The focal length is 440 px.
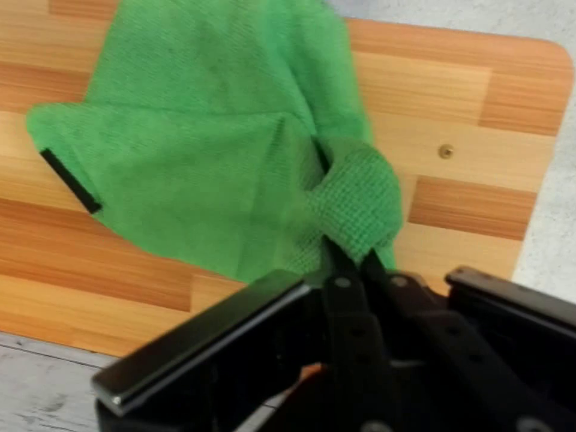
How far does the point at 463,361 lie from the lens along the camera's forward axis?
0.088m

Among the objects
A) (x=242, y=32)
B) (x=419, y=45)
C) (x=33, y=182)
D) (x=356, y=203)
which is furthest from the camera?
(x=33, y=182)

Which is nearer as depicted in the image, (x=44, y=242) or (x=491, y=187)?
(x=491, y=187)

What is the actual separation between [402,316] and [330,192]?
58mm

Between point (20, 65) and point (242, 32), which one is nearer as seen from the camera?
point (242, 32)

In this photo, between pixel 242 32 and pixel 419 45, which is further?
pixel 419 45

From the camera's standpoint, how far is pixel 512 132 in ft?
0.842

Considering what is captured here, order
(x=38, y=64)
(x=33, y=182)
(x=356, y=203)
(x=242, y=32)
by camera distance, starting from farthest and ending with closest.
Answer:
(x=33, y=182)
(x=38, y=64)
(x=242, y=32)
(x=356, y=203)

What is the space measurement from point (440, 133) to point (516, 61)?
0.175ft

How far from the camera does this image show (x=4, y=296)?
340 millimetres

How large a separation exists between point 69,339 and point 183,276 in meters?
0.117

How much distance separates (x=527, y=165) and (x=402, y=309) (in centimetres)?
19.3

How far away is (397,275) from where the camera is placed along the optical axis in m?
0.132

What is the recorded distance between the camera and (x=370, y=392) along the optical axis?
0.250 feet

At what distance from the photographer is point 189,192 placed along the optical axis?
256 millimetres

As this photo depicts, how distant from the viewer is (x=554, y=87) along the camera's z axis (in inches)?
9.71

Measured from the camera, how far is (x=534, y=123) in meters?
0.254

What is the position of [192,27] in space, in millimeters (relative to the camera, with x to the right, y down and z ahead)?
(-51, -101, 234)

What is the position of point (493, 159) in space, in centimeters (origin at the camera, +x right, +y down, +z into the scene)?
(12.1, -3.3, 26.3)

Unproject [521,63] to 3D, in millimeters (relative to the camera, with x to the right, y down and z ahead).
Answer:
(128, -84, 245)

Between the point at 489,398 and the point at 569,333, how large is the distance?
42mm

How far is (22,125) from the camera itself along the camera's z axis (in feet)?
0.962

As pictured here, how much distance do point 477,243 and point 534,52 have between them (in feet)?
0.371
